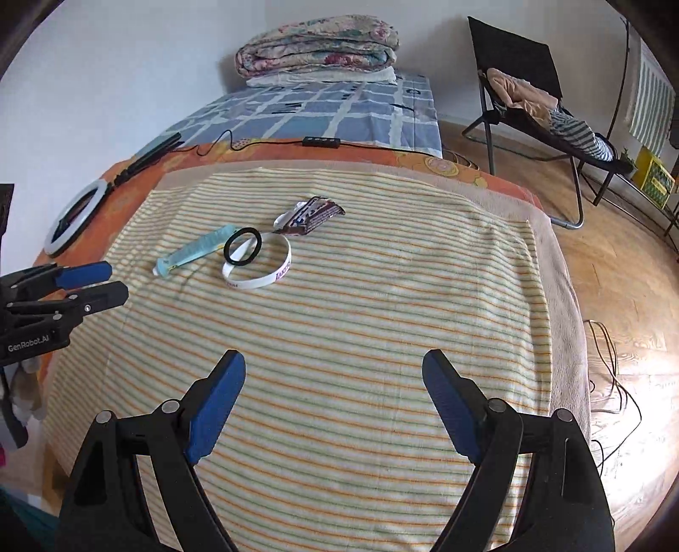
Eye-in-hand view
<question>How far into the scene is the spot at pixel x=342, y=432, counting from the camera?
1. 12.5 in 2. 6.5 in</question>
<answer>2. 6.5 in</answer>
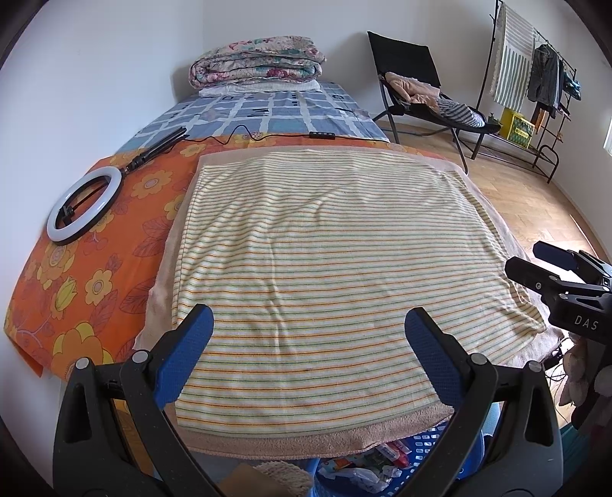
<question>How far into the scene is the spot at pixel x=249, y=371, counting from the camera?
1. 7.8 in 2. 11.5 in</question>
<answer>1. 7.8 in</answer>
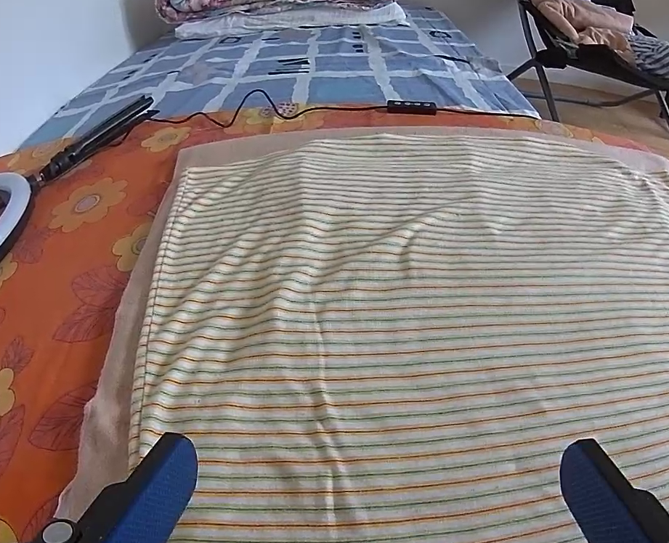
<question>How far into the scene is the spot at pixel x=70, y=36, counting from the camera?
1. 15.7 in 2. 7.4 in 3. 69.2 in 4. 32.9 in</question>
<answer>4. 32.9 in</answer>
